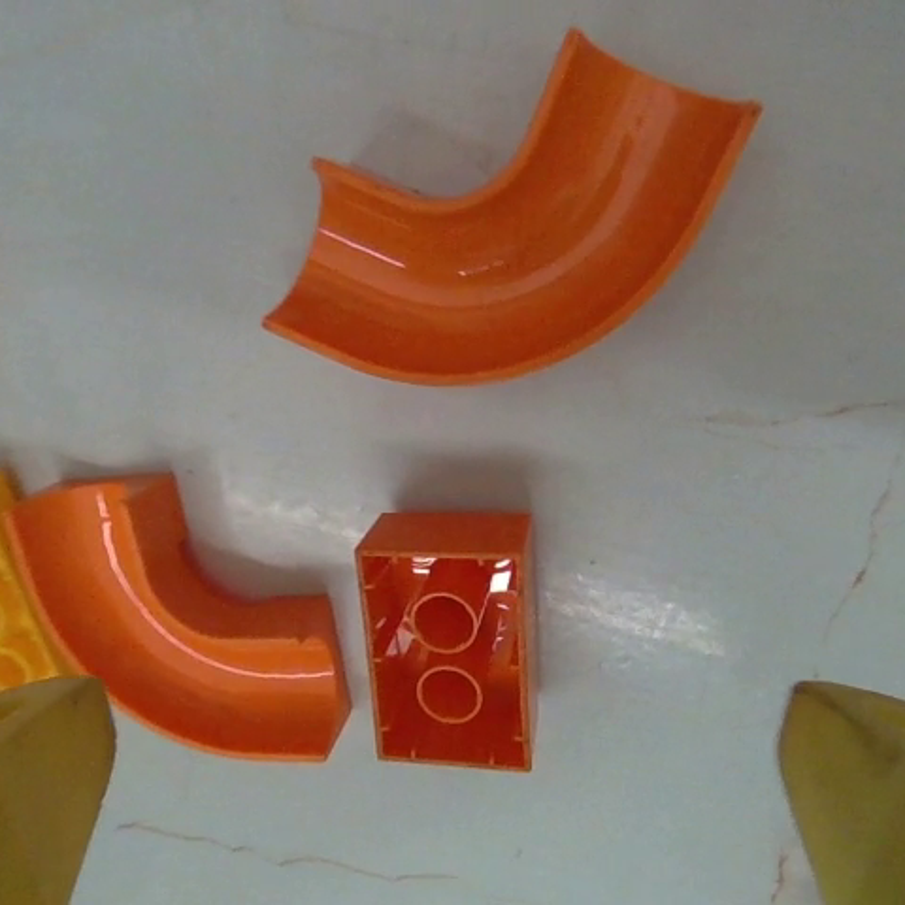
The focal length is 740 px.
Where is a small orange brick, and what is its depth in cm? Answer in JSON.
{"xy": [445, 640], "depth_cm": 14.3}
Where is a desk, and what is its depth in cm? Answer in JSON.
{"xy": [894, 378], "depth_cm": 13.3}
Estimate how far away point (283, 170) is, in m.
0.144
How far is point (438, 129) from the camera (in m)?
0.136
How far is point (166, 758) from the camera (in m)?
0.195
